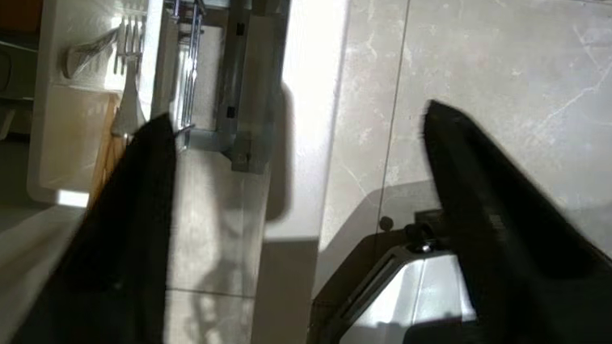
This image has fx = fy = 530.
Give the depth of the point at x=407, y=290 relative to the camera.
73.1 cm

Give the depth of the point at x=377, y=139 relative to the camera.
95.7 cm

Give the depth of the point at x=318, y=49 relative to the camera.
16.7 cm

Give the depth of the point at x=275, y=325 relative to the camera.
17.3 cm

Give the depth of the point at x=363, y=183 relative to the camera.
96.5 cm

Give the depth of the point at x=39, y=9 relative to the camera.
34.3 cm

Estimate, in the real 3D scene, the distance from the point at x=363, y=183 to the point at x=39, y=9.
69.5 cm

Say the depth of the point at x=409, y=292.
73.2 cm

